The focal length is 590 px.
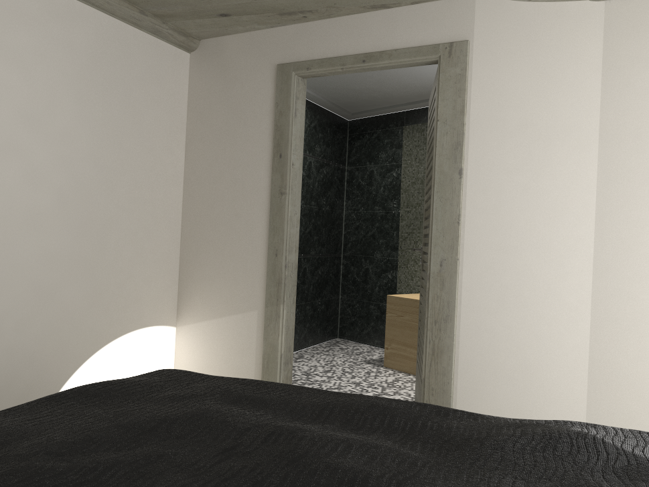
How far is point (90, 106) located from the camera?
405 cm

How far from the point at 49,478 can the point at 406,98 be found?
5577mm

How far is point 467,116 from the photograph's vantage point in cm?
342

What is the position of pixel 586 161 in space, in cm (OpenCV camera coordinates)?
(146, -46, 310)

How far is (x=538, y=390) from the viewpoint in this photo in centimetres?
321

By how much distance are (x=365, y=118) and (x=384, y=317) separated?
2473 mm

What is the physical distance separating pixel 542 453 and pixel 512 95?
243 centimetres

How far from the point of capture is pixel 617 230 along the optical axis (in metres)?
3.01

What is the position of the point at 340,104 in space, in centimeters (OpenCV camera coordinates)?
(19, -161, 683)

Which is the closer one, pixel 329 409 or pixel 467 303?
pixel 329 409

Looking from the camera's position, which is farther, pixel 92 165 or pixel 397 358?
pixel 397 358

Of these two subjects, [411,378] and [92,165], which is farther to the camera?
[411,378]

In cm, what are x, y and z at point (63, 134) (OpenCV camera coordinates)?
(-159, -67, 388)

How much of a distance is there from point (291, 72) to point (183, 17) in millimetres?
858

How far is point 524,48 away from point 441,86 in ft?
1.76

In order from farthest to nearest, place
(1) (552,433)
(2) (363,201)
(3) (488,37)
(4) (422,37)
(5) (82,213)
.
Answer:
(2) (363,201), (5) (82,213), (4) (422,37), (3) (488,37), (1) (552,433)

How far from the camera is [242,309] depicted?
4.46m

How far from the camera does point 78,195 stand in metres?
4.00

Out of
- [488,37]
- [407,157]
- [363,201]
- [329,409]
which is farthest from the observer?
[363,201]

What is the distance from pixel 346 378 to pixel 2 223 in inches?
119

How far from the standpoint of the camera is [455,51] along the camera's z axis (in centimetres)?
345

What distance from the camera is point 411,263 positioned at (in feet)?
21.5

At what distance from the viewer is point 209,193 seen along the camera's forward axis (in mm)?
4686
